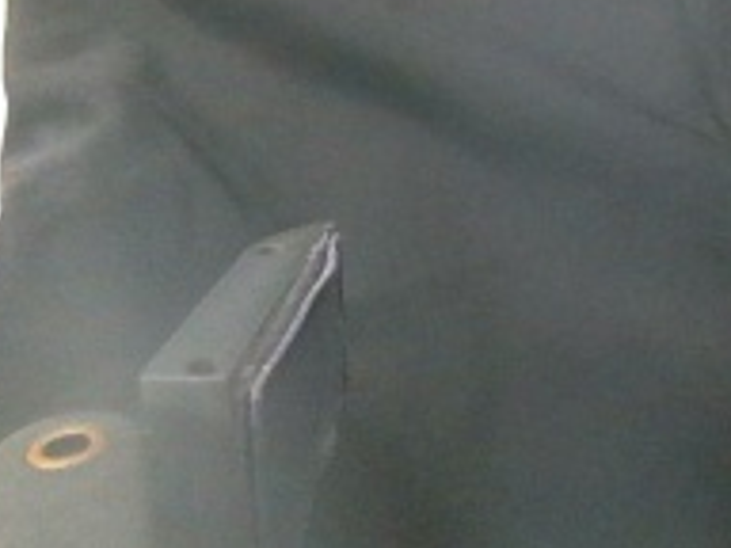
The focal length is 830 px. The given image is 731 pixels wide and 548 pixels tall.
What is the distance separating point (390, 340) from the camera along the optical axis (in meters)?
0.136

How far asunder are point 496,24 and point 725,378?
0.296ft

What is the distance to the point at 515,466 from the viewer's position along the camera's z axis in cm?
11.6

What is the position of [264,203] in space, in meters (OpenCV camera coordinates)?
(-0.019, -0.014, 0.166)

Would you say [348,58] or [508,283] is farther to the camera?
[348,58]

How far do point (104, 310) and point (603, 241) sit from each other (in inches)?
3.48

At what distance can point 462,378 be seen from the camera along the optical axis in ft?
0.416

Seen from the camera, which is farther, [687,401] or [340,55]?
[340,55]

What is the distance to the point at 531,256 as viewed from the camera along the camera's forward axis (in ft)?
0.445

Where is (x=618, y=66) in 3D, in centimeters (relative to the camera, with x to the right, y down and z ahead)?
(5.0, -4.1, 15.6)

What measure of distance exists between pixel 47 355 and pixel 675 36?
13.0 centimetres

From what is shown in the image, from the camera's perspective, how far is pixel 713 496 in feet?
0.339

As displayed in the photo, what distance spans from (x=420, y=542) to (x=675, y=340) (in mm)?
47

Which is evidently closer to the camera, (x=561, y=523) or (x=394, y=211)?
(x=561, y=523)

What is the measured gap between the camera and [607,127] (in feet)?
0.483

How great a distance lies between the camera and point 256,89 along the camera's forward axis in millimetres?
179

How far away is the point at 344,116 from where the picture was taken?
16.9 cm

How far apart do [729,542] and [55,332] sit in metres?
0.116

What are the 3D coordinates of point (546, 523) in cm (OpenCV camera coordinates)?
(2.4, 3.3, 11.0)

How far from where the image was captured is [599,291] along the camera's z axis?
128 mm
